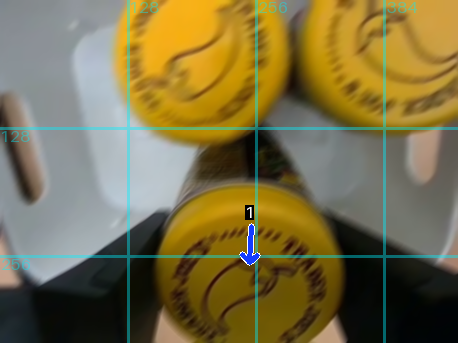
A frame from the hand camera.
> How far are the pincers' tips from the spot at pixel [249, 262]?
About 3.7 cm straight-line.
